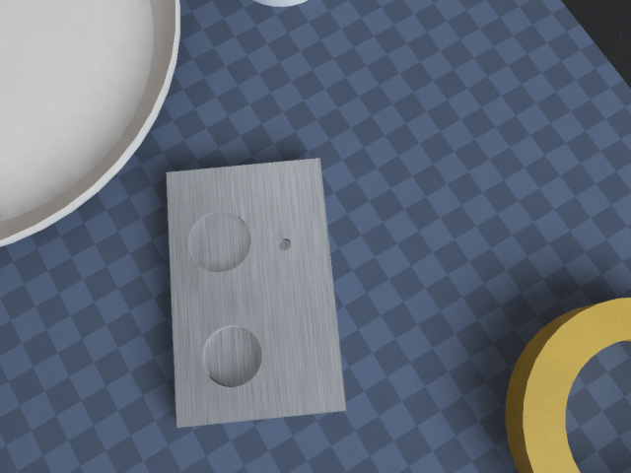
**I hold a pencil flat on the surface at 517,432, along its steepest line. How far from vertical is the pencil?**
about 0 degrees

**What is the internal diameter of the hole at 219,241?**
about 1 inch

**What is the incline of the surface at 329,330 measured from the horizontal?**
about 0 degrees

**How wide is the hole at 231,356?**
about 1 inch

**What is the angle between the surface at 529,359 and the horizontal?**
about 90 degrees

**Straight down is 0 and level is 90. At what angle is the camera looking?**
about 13 degrees

